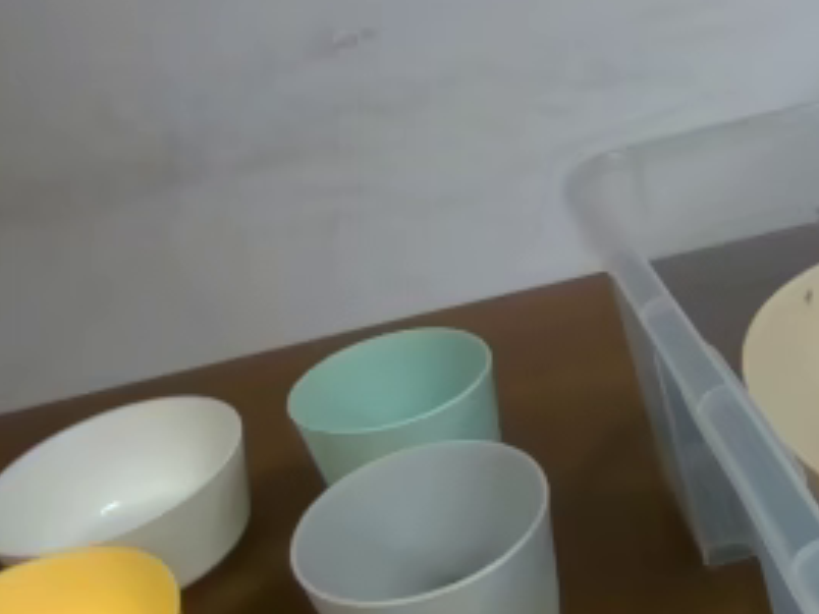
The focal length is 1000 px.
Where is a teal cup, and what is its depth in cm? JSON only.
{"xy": [395, 392], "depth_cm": 39.9}
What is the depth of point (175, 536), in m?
0.408
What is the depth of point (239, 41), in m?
0.546
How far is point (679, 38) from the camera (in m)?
0.568
